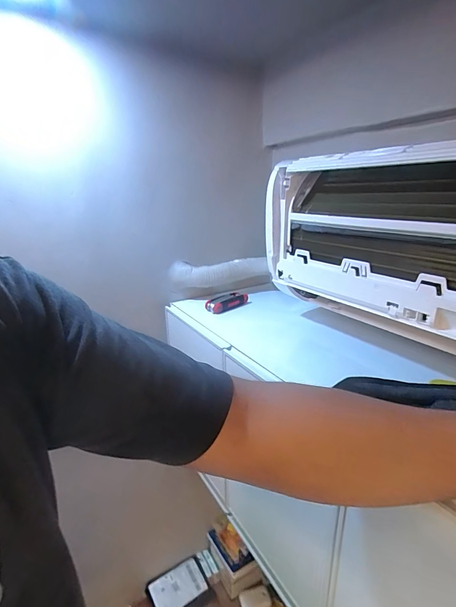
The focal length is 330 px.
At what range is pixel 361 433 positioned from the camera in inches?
11.19

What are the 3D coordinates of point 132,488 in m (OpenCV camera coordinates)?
(-0.333, 0.649, 1.165)

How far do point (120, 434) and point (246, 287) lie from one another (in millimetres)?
664

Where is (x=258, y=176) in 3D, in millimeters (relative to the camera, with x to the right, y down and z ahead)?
(89, -371, 971)

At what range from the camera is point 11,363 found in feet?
0.717

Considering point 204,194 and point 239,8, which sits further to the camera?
point 204,194

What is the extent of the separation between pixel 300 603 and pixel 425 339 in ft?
1.441

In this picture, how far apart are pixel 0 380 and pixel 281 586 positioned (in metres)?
0.562

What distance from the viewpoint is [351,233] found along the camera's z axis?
1.590 feet

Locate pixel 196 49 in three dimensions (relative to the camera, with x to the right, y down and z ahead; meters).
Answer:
(-0.068, -0.541, 0.709)

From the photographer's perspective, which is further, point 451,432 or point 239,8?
point 239,8

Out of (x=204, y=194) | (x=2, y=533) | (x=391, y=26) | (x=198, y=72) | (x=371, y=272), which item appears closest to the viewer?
(x=2, y=533)

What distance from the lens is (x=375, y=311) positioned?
0.466 meters

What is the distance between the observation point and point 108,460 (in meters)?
1.186

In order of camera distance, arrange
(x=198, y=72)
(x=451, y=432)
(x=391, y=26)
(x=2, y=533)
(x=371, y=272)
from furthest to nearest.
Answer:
(x=198, y=72) > (x=391, y=26) > (x=371, y=272) > (x=451, y=432) > (x=2, y=533)

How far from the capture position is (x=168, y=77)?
825mm

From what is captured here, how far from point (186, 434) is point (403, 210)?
386mm

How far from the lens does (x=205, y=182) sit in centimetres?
106.1

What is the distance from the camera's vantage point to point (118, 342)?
0.912 feet

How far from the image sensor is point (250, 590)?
102.3cm

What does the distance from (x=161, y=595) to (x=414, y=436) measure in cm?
108.2

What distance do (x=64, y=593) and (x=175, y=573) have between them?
3.267 feet

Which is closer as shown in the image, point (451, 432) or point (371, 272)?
point (451, 432)
